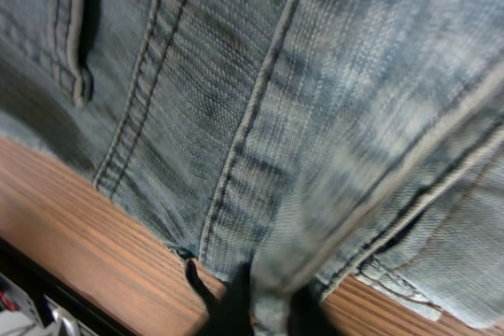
What is the projected distance from the fingertips to the denim near x=298, y=129 along the approach direction in inches? -> 1.4 in.
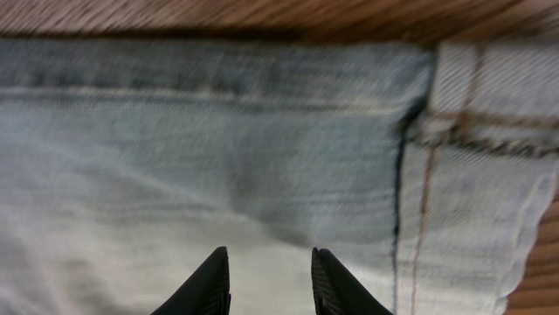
What is the projected distance from the fingertips to the denim near x=189, y=147 along the approach direction in inches? -> 0.8 in.
